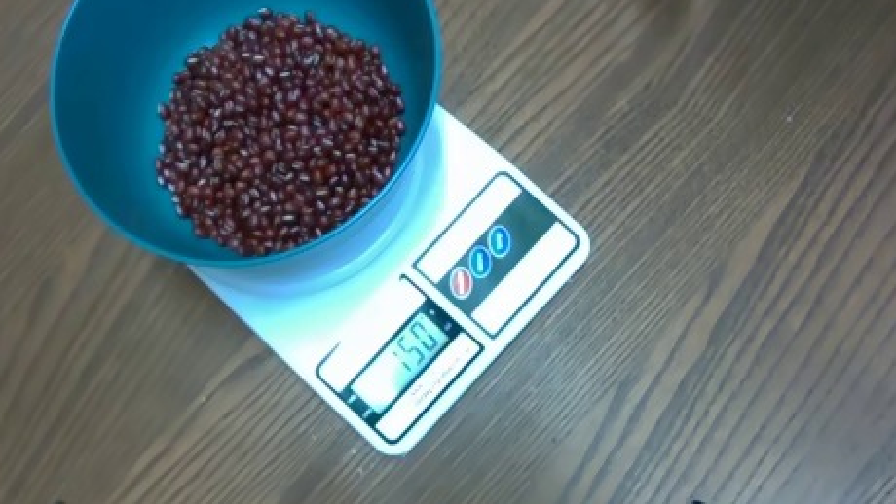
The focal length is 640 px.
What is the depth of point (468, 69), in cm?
35.6
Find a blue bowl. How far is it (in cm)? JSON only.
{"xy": [143, 18], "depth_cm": 30.1}
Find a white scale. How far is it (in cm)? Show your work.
Location: (388, 314)
Opposite edges: (292, 367), (496, 152)
Apparent size = sqrt((496 - 292)^2 + (367 - 152)^2) = 296 px
Physical size: about 15.2 cm
Depth = focal length * physical size / apparent size = 640 * 15.2 / 296 = 32.9 cm
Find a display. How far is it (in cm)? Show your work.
Location: (419, 343)
Opposite edges: (364, 400), (435, 325)
Apparent size = sqrt((435 - 364)^2 + (400 - 325)^2) = 103 px
Physical size: about 5.2 cm
Depth = focal length * physical size / apparent size = 640 * 5.2 / 103 = 32.3 cm
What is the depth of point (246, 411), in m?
0.344
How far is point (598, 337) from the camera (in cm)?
32.5
